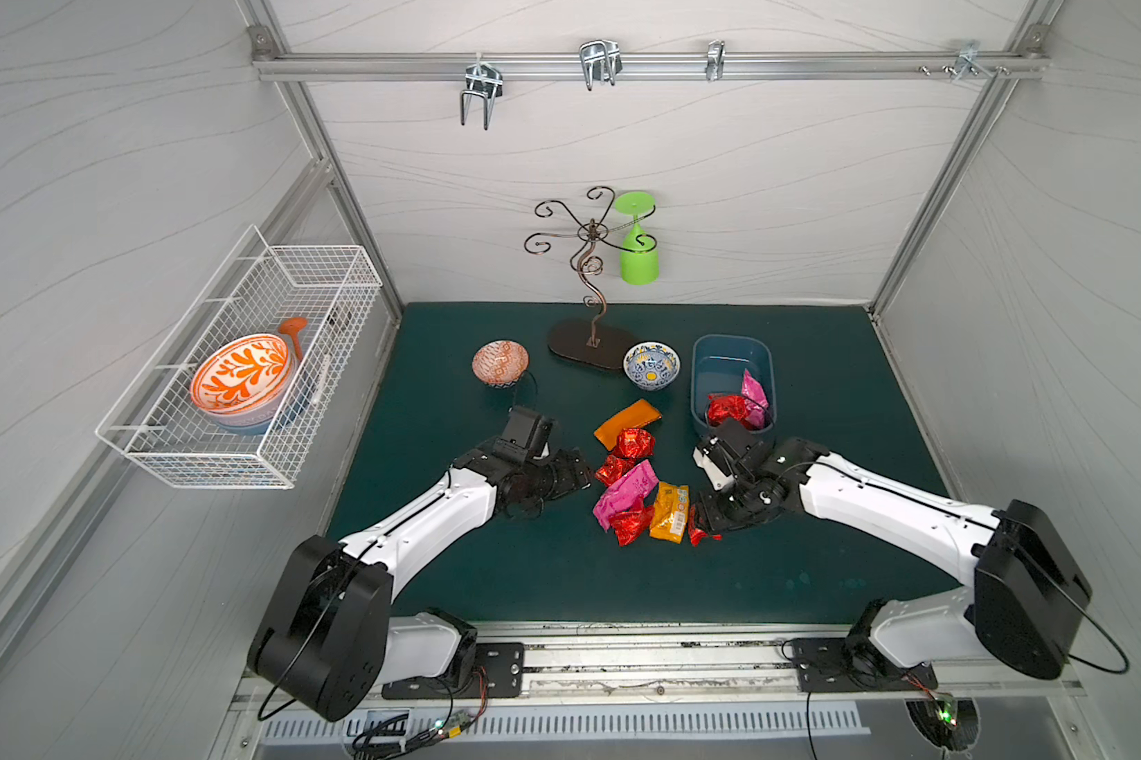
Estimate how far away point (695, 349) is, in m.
1.08
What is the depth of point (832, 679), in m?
0.74
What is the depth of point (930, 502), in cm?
49.9
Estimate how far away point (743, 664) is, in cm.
76.9
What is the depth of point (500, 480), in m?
0.61
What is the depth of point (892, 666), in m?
0.64
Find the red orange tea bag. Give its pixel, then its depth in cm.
(633, 441), 96.8 cm
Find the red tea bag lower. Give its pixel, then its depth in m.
(632, 523), 0.865 m
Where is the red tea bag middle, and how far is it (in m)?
(613, 466), 0.938 m
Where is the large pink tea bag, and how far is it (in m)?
(638, 483), 0.907 m
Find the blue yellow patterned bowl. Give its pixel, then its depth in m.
(651, 365), 1.121 m
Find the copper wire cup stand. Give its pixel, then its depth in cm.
(593, 345), 114.8 cm
